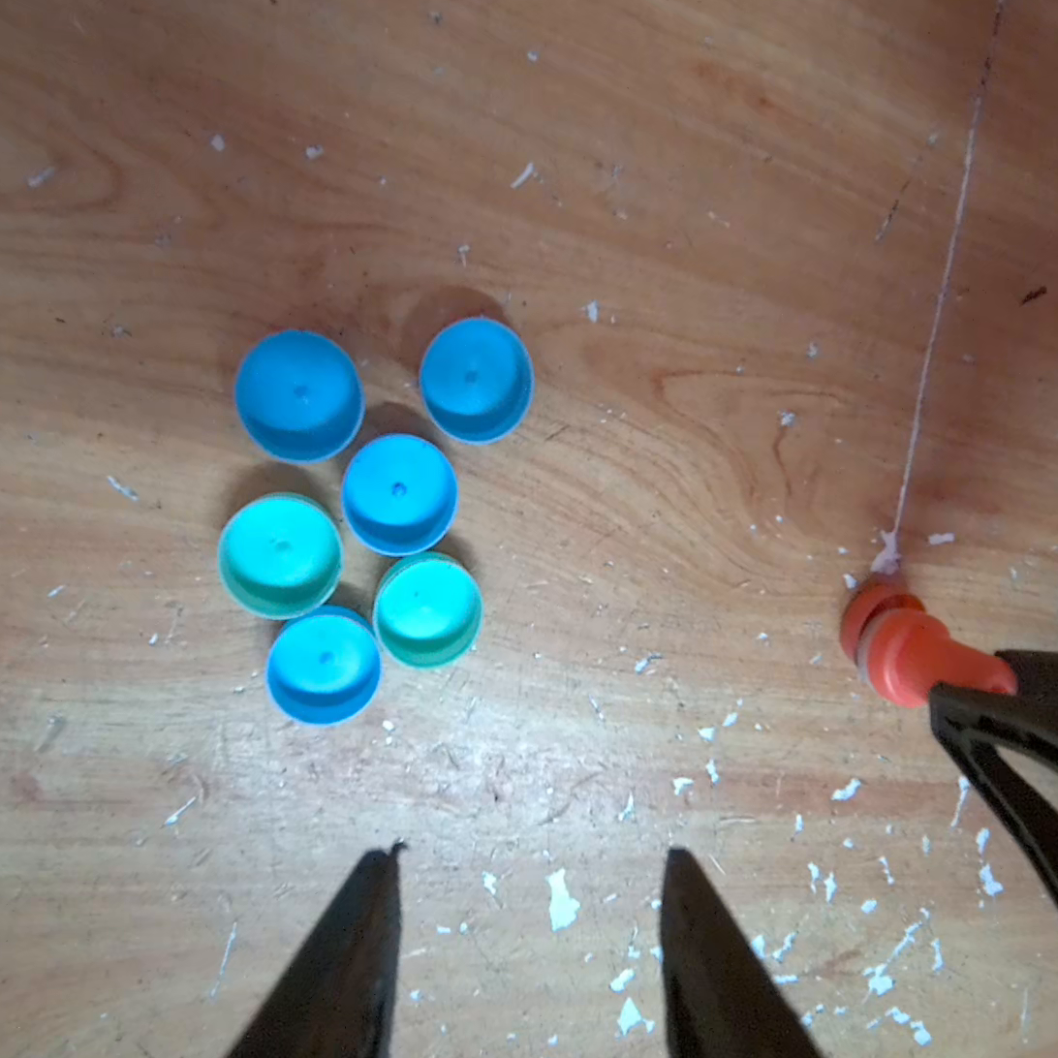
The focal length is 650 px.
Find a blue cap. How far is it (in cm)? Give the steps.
Position in the image: (295, 384)
Edges: (239, 416), (357, 377)
Span in pixels = √((357 - 239)² + (416 - 377)²) = 124 px
Physical span ≈ 2.7 cm
Distance = focal length · physical span / span in pixels = 650 · 2.7 / 124 = 14.2 cm
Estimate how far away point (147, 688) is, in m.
0.15
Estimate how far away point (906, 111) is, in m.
0.17
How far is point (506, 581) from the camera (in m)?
0.17
